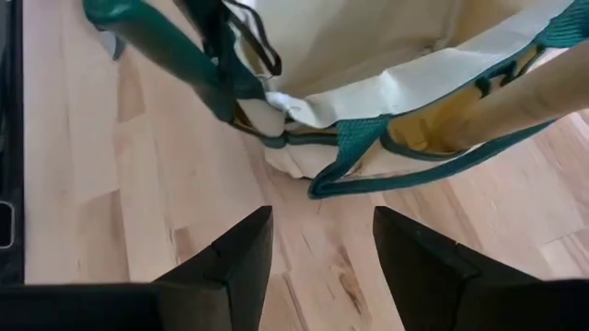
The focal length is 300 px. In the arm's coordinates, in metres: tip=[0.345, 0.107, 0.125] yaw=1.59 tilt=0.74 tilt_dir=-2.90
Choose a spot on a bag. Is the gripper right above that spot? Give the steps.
Bag: pixel (361, 64)
Going straight down, the gripper lands at: (347, 247)
Offset right in the picture ≈ 0.021 m
Offset up in the picture ≈ 0.160 m
Picture right, in the arm's axes = (cos(yaw), sin(yaw)) = (cos(1.59), sin(1.59)) = (-0.019, 1.000)
Picture up, in the arm's axes = (-sin(yaw), cos(yaw)) = (-1.000, -0.019)
Move = offset right × picture right + offset up × picture up = 0.021 × (-0.019, 1.000) + 0.160 × (-1.000, -0.019) = (-0.160, 0.018) m
Goal = tip + move = (0.345, 0.107) + (-0.160, 0.018) = (0.185, 0.125) m
Distance to move = √((-0.160)² + 0.018²) = 0.161 m
Lined up (within 0.02 m)? 0.161 ≥ 0.02, so no
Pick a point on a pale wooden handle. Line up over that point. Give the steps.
Pale wooden handle: pixel (547, 95)
Going straight down, the gripper lands at: (347, 247)
Offset right in the picture ≈ 0.067 m
Offset up in the picture ≈ 0.028 m
Picture right, in the arm's axes = (cos(yaw), sin(yaw)) = (cos(1.59), sin(1.59)) = (-0.019, 1.000)
Picture up, in the arm's axes = (-sin(yaw), cos(yaw)) = (-1.000, -0.019)
Move = offset right × picture right + offset up × picture up = 0.067 × (-0.019, 1.000) + 0.028 × (-1.000, -0.019) = (-0.029, 0.066) m
Goal = tip + move = (0.345, 0.107) + (-0.029, 0.066) = (0.316, 0.173) m
Distance to move = √((-0.029)² + 0.066²) = 0.072 m
Lined up before the move (within 0.02 m)? 0.072 ≥ 0.02, so no
